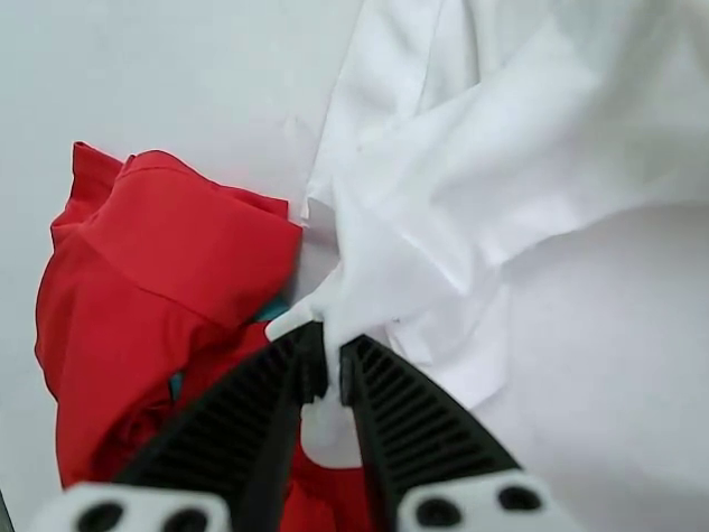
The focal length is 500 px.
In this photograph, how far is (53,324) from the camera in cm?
24.0

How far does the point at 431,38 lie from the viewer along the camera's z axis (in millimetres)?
202

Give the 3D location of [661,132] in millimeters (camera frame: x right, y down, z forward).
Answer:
(99, -43, 164)

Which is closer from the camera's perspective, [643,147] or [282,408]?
[282,408]

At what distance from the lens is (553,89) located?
0.167m

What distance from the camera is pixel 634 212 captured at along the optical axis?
6.91 inches

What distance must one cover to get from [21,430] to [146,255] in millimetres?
261

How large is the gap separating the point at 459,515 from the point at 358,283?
3.22 inches

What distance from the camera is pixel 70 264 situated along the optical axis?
23.8cm

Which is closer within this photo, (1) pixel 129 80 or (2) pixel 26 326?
(1) pixel 129 80

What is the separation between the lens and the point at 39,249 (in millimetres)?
359

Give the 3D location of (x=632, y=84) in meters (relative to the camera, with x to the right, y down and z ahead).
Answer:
(0.091, -0.059, 0.165)

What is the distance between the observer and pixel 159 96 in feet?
0.955

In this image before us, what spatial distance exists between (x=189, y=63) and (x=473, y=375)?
221 mm

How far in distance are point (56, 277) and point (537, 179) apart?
8.60 inches

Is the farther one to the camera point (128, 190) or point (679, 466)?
point (128, 190)

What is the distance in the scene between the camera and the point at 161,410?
23.3cm
